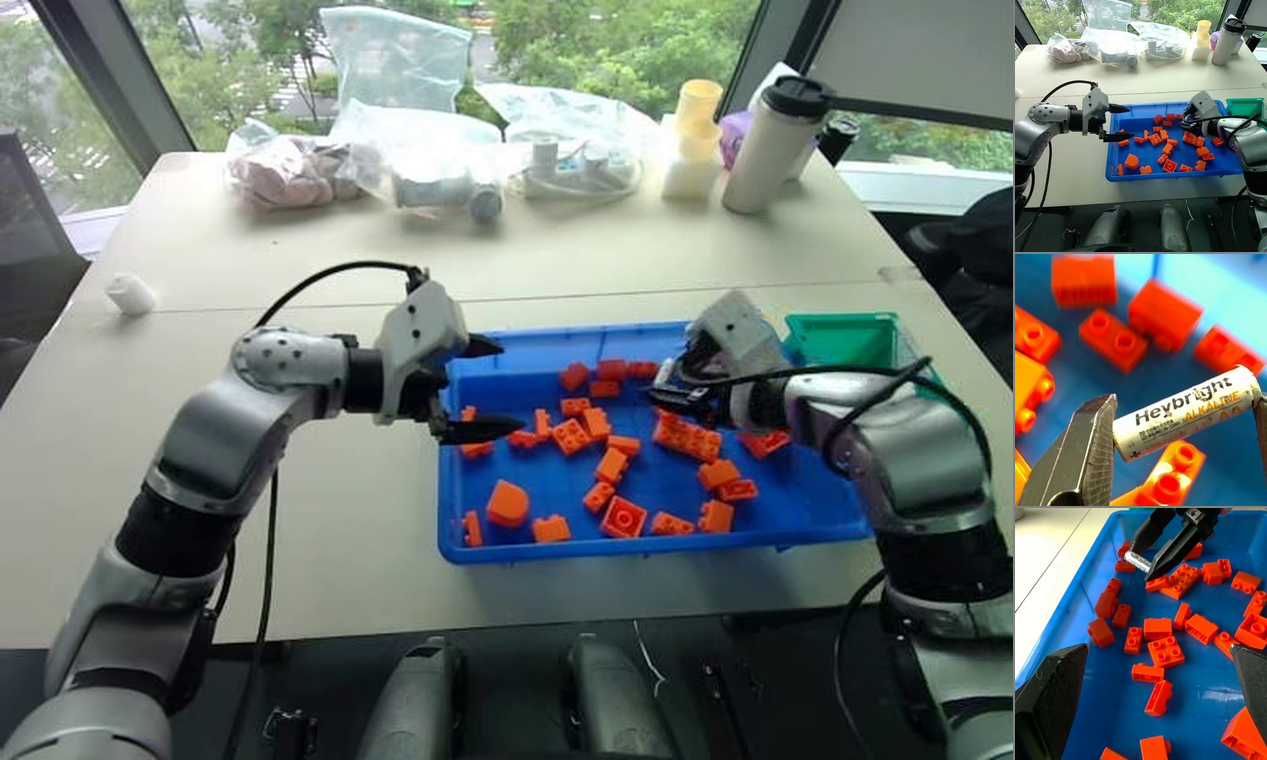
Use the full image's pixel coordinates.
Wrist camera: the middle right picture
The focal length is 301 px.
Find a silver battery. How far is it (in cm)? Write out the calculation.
Location: (1186, 413)
Endpoints: (1115, 443), (1256, 381)
Size in the image = sqrt((1256 - 1115)^2 + (443 - 381)^2) = 154 px
Physical size: about 4.9 cm
Distance from the camera = focal length * physical size / size in the image = 301 * 4.9 / 154 = 9.6 cm
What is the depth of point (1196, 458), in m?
0.124
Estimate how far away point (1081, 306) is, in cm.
16.0
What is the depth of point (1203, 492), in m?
0.129
